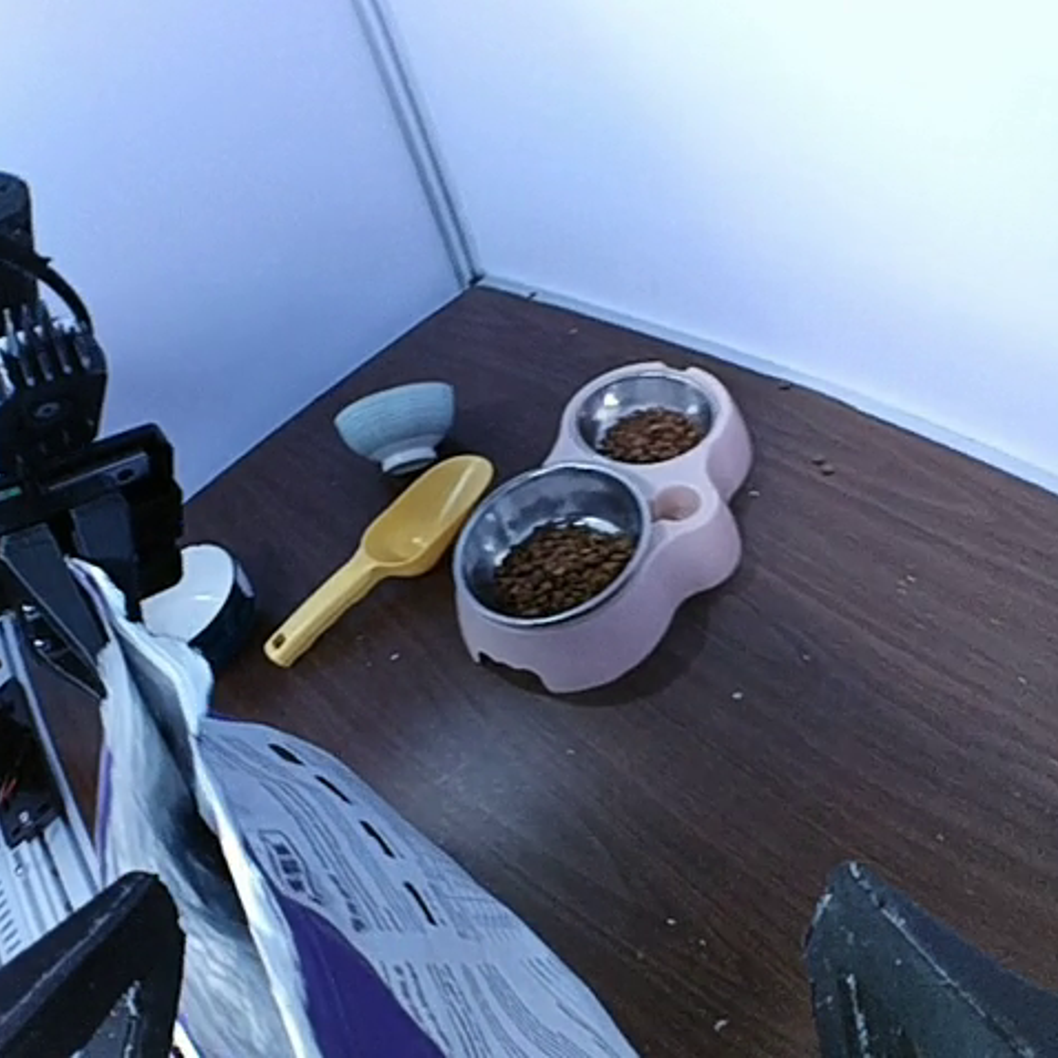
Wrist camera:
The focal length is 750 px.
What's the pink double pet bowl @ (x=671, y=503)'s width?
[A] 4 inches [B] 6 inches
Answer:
[B]
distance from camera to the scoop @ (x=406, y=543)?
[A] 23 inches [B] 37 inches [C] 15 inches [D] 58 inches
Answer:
[A]
